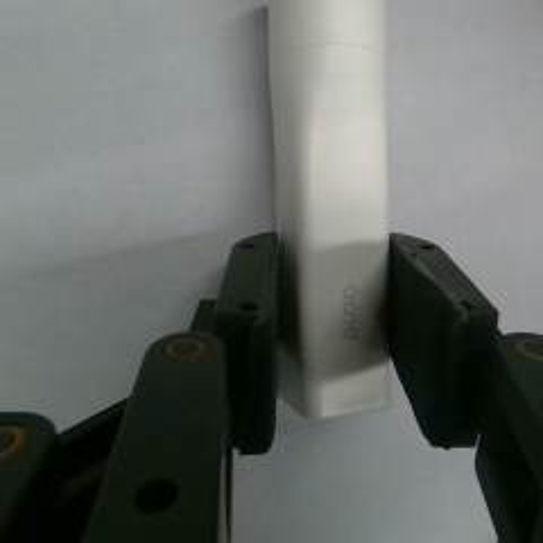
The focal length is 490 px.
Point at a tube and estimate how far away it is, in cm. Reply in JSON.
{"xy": [329, 170], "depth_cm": 8.7}
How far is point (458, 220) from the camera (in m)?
0.14
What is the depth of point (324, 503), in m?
0.12
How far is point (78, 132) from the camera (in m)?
0.09
